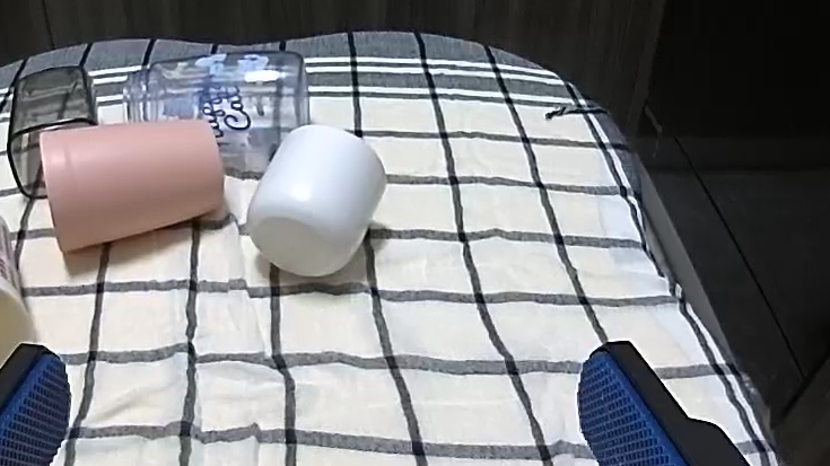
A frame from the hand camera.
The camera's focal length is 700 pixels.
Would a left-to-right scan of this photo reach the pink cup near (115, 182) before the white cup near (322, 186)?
Yes
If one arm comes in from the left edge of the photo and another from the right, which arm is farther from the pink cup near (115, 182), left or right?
Right
